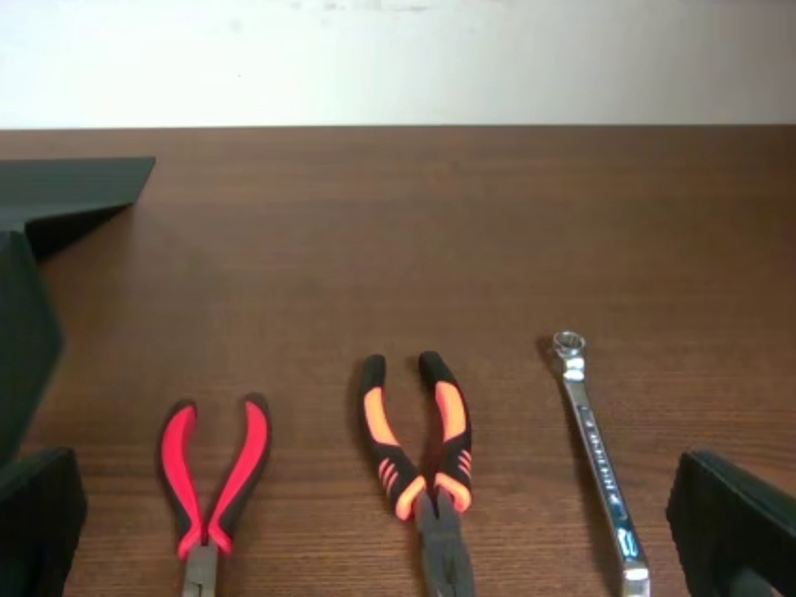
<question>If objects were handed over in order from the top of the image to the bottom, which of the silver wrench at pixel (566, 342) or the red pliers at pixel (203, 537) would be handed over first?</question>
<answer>The silver wrench</answer>
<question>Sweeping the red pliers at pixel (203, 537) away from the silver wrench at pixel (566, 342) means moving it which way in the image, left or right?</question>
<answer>Left</answer>
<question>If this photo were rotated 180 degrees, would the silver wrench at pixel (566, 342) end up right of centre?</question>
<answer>No</answer>
